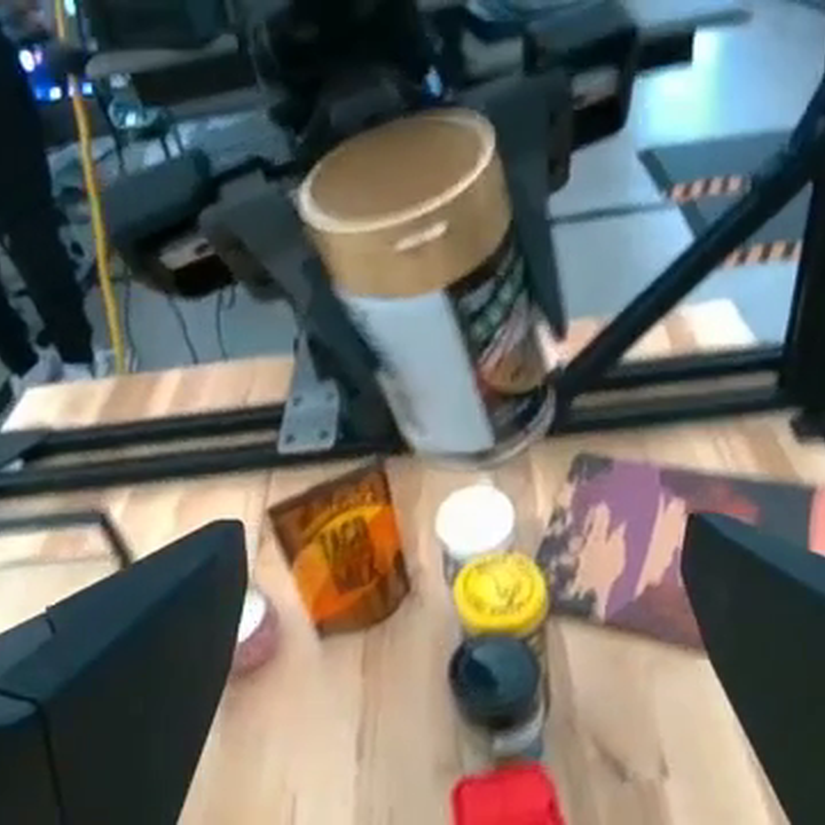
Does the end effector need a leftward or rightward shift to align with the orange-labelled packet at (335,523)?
Left.

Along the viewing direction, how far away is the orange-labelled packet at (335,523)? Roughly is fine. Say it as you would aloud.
Forty-seven centimetres.

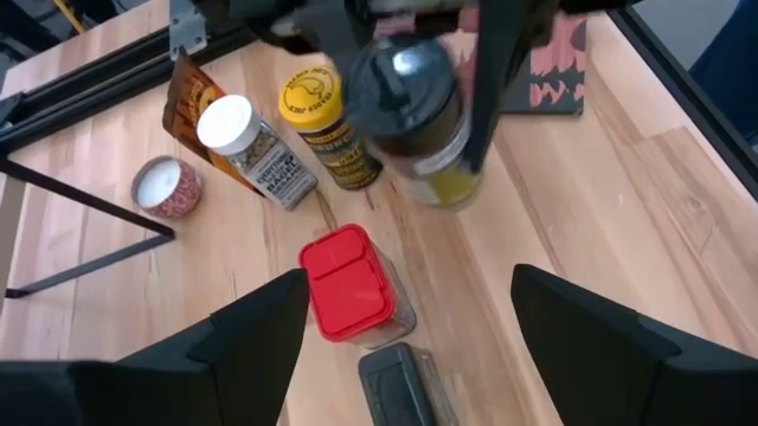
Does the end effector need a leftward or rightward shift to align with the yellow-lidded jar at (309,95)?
Left.

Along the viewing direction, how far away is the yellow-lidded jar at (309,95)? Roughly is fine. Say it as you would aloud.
Twenty-six centimetres.

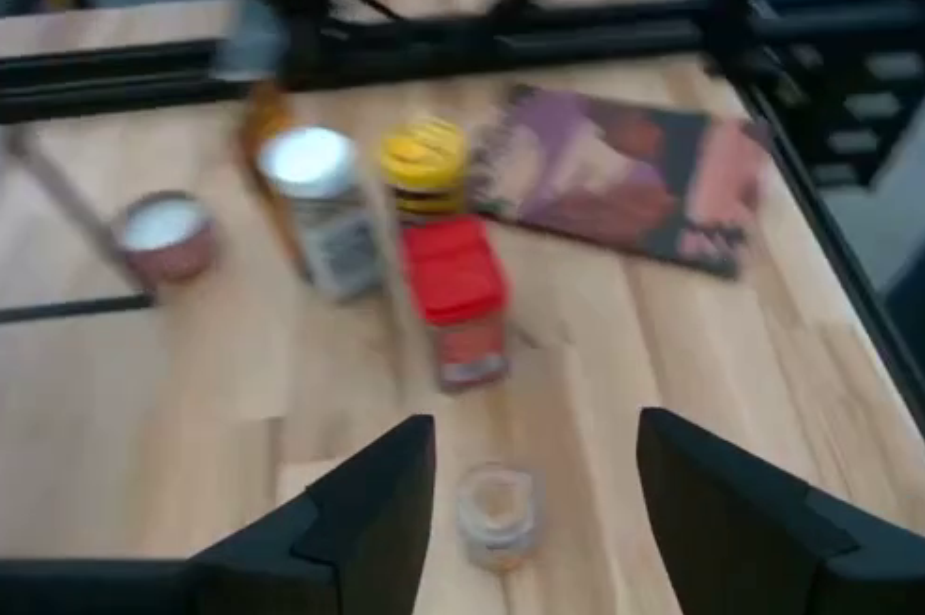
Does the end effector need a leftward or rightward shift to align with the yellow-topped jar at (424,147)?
Left.

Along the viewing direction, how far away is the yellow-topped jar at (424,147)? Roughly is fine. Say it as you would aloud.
Thirty-three centimetres.

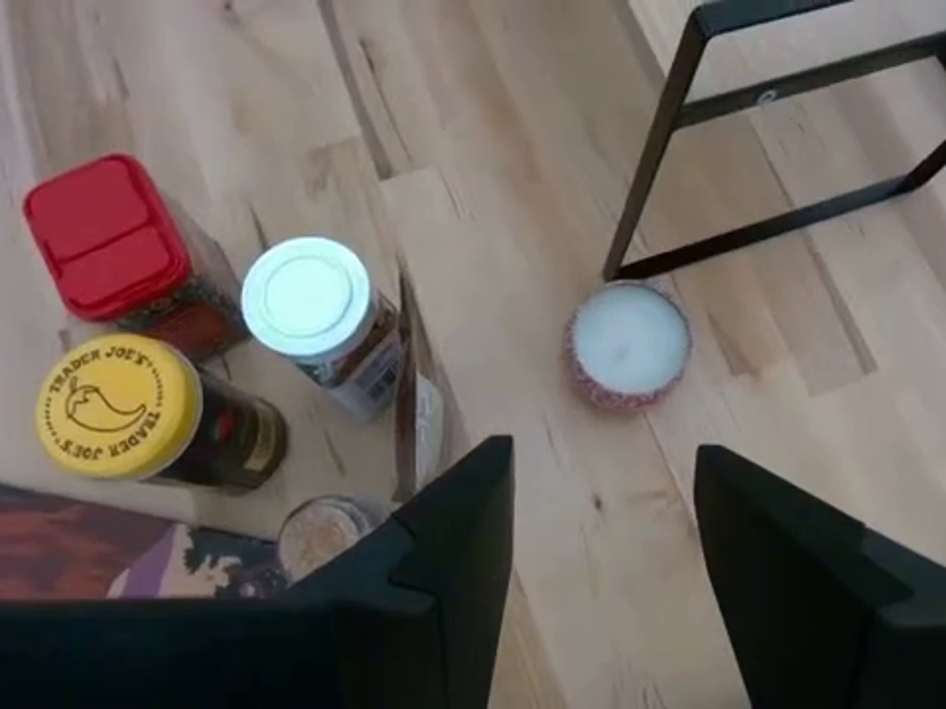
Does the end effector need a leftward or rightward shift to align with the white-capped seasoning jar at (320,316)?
Left.

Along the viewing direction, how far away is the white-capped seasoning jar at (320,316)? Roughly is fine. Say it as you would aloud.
Twenty-two centimetres.

